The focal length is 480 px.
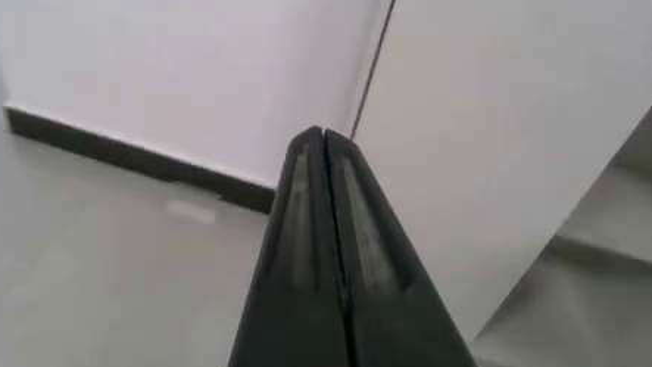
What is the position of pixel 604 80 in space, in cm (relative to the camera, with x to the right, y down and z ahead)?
(19.9, -7.4, 36.0)

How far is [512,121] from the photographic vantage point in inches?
15.60

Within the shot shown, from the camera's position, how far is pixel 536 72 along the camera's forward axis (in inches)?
14.40

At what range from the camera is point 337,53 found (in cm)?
65.3

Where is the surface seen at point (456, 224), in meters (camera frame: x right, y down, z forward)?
(0.127, 0.040, 0.486)

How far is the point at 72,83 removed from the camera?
778 mm

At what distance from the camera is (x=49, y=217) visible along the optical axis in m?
0.769

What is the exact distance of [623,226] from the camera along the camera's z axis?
0.542 m

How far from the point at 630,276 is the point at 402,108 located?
1.612 ft

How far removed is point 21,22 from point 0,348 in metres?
0.491

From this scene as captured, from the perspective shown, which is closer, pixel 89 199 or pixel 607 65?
pixel 607 65

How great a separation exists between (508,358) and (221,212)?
19.28 inches

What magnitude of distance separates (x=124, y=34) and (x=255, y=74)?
0.208m

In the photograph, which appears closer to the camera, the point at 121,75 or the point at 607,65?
the point at 607,65

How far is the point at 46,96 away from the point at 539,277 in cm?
85.7

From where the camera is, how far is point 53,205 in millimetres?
785

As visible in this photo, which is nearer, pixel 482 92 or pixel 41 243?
pixel 482 92

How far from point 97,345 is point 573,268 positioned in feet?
2.266

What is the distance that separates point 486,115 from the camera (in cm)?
39.8

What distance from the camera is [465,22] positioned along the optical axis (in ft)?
1.147

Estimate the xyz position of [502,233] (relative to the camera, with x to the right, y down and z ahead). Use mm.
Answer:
(169, 48, 481)
